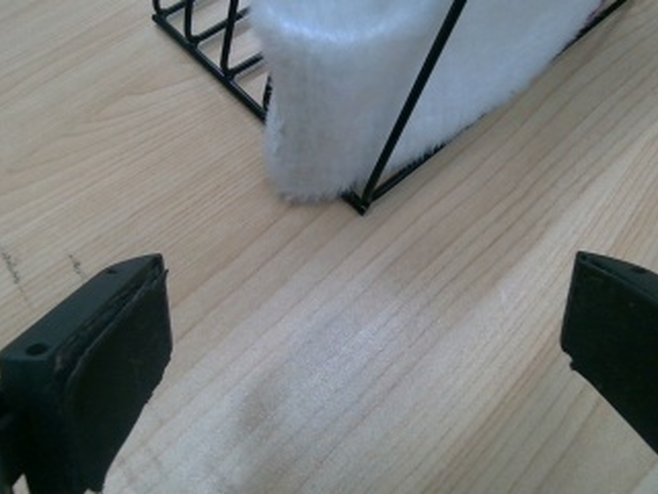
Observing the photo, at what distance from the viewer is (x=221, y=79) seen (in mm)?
209

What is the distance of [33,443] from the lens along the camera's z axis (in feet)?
0.195

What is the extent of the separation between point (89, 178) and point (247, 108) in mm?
76

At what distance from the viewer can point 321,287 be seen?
16.4 centimetres

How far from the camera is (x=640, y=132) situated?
7.42 inches

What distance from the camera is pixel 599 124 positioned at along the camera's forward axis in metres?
0.192

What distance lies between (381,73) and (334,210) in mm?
58

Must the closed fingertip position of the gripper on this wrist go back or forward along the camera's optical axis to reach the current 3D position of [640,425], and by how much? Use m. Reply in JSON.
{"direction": "back", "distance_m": 0.035}

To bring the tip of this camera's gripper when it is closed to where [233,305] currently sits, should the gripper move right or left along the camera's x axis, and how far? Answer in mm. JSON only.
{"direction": "left", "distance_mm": 42}

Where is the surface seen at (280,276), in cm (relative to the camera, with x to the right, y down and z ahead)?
(-1.8, 1.1, 16.7)

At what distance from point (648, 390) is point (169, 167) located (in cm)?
17.8

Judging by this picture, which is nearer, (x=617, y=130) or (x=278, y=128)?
(x=278, y=128)

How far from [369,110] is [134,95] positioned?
12.6 centimetres

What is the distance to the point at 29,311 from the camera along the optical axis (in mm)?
164

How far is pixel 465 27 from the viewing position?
14.9cm

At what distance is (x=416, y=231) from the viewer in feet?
0.566

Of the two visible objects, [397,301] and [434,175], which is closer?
[397,301]

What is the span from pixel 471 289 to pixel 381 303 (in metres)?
0.033

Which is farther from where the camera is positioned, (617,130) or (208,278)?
(617,130)

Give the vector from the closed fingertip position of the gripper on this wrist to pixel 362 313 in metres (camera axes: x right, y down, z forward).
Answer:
(0.005, 0.016, 0.045)

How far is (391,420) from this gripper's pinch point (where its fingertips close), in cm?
5.8

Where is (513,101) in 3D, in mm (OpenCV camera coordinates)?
(81, -64, 199)

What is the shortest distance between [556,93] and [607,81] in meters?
0.025

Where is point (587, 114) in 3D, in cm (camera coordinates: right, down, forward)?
(11.1, -5.7, 19.4)

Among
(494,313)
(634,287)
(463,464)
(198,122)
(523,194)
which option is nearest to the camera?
(634,287)

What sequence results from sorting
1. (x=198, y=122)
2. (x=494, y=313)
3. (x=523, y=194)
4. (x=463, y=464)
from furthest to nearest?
(x=198, y=122) → (x=523, y=194) → (x=494, y=313) → (x=463, y=464)

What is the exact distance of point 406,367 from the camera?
15.0 centimetres
